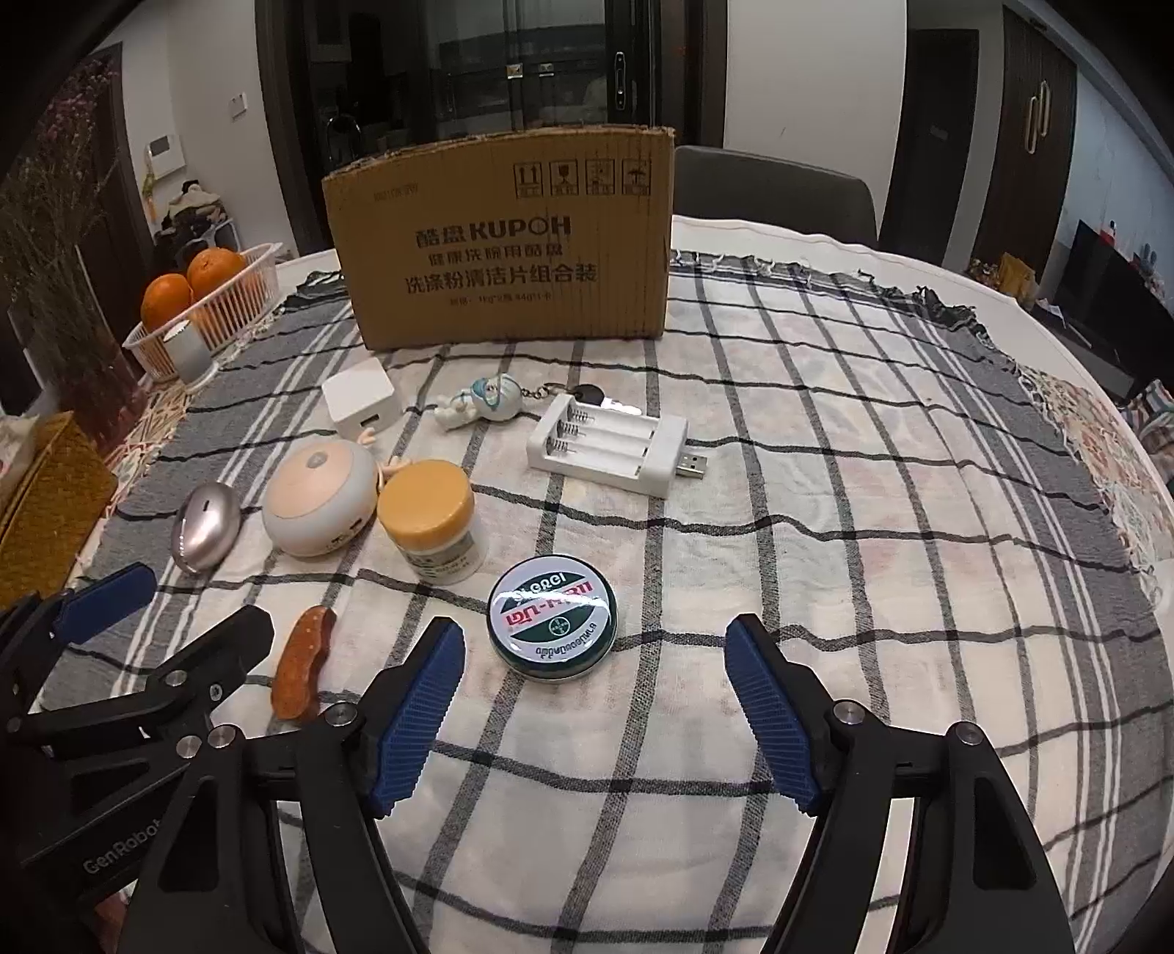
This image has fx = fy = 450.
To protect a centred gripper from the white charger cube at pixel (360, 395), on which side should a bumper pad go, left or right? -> left
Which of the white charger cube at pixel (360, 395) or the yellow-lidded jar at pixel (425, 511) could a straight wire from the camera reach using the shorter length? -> the yellow-lidded jar
